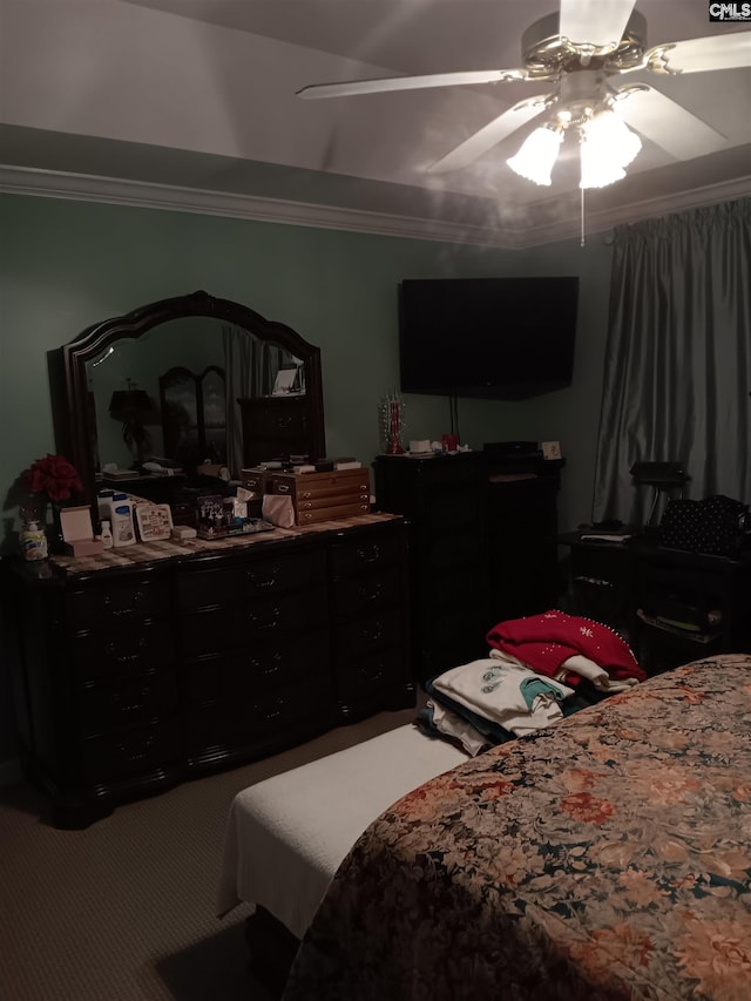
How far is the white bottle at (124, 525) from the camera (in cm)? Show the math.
Opposite edges: (119, 497), (124, 546)
Real size ≈ 19.9 cm
Apparent size = sqrt((124 - 119)^2 + (546 - 497)^2) = 49 px
Focal length ≈ 750 px
Distance from the camera = focal length * real size / apparent size = 750 * 19.9 / 49 = 304.6 cm
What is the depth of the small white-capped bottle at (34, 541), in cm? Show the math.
Opposite edges: (30, 520), (37, 561)
Real size ≈ 15.4 cm
Apparent size = sqrt((37 - 30)^2 + (561 - 520)^2) = 42 px
Distance from the camera = focal length * real size / apparent size = 750 * 15.4 / 42 = 275.0 cm
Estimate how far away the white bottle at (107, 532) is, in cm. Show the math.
Opposite edges: (103, 520), (107, 548)
Real size ≈ 11.5 cm
Apparent size = sqrt((107 - 103)^2 + (548 - 520)^2) = 28 px
Distance from the camera = focal length * real size / apparent size = 750 * 11.5 / 28 = 308.0 cm
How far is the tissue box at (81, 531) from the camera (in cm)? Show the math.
Opposite edges: (70, 507), (86, 556)
Real size ≈ 20.1 cm
Apparent size = sqrt((86 - 70)^2 + (556 - 507)^2) = 52 px
Distance from the camera = focal length * real size / apparent size = 750 * 20.1 / 52 = 289.9 cm
